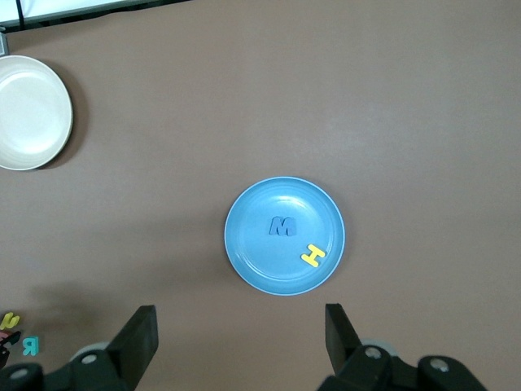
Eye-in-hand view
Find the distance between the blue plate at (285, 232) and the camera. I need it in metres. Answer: approximately 0.532 m
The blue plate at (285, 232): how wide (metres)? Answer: approximately 0.197 m
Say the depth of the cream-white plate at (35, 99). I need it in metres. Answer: approximately 0.563 m
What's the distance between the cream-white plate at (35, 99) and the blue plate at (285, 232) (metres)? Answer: approximately 0.507 m
